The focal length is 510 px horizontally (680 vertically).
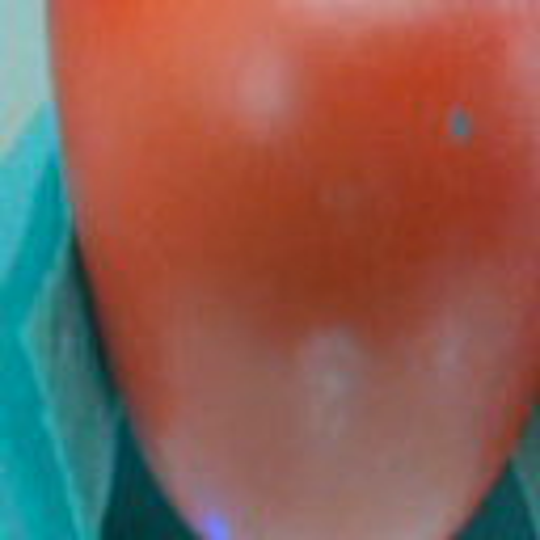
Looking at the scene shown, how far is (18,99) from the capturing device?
16.3 cm

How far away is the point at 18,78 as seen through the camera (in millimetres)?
161

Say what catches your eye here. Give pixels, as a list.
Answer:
- sausage (297,234)
